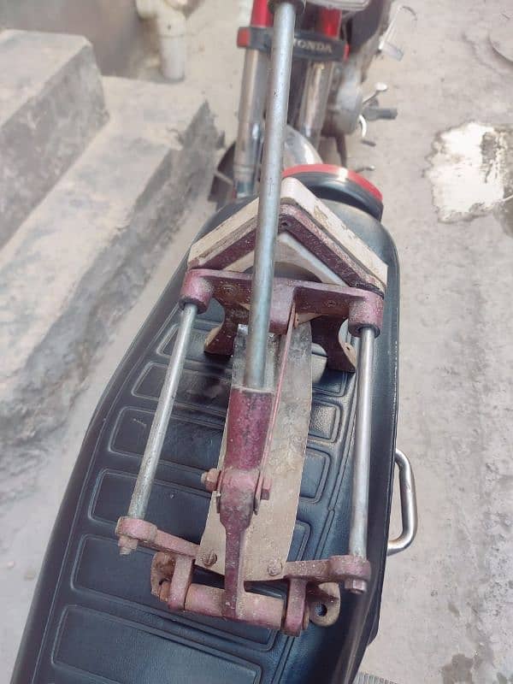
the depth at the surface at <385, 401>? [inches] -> 31.0 inches
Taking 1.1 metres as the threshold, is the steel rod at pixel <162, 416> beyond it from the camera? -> no
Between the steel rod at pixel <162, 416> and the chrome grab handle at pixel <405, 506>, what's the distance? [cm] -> 32.1 centimetres
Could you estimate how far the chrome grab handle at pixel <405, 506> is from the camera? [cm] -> 82.6 centimetres
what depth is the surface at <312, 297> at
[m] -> 0.712 metres
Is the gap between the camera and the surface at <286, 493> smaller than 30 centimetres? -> no
